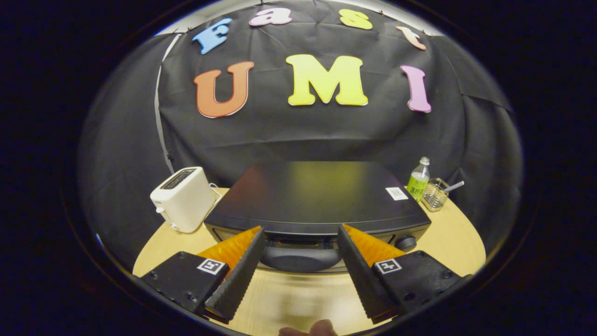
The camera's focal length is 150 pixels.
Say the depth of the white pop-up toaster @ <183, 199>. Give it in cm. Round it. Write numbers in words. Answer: Thirty-one centimetres
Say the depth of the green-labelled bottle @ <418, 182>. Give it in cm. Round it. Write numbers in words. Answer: Thirty-four centimetres
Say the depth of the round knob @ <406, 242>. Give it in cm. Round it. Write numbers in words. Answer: Fifteen centimetres
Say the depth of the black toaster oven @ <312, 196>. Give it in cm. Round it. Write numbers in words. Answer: Twenty-two centimetres
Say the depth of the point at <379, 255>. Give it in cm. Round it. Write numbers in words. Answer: Eight centimetres
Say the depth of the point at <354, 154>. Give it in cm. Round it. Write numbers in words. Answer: Sixty-five centimetres
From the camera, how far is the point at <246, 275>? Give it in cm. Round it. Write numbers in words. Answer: Seven centimetres
